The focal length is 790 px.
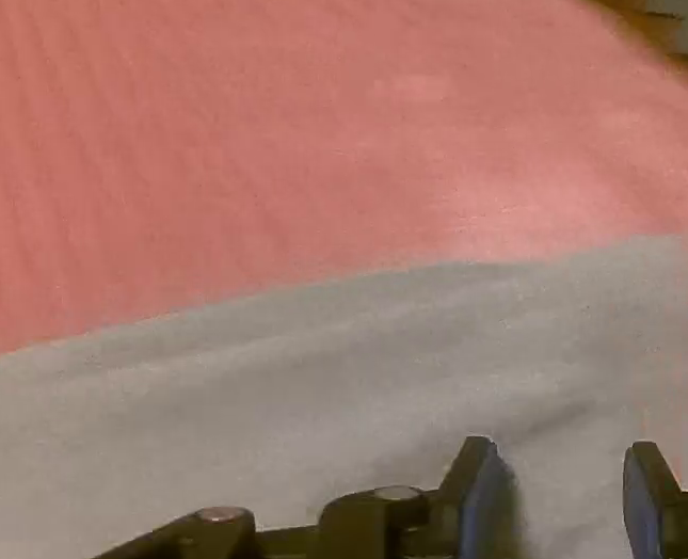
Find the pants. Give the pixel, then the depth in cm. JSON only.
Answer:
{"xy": [171, 427], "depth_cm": 16.5}

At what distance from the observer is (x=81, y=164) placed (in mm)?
227

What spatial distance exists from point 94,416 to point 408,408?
0.069 m

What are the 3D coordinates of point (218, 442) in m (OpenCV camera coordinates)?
(-0.027, 0.033, 0.162)

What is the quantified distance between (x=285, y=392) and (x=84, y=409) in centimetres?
4.6

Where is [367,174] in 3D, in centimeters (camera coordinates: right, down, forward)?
(0.6, -2.8, 21.4)

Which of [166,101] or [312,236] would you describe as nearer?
[312,236]

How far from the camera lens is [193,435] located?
0.535 ft

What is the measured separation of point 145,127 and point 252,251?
0.068 m

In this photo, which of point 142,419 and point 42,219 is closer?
point 142,419

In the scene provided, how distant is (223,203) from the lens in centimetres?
21.0

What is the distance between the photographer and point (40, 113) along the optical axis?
24.7cm

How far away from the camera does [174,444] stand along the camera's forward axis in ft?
0.532

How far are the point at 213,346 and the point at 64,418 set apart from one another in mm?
38

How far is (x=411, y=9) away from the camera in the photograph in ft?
0.920

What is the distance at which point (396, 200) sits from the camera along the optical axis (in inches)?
8.12

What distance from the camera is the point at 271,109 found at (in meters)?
0.237
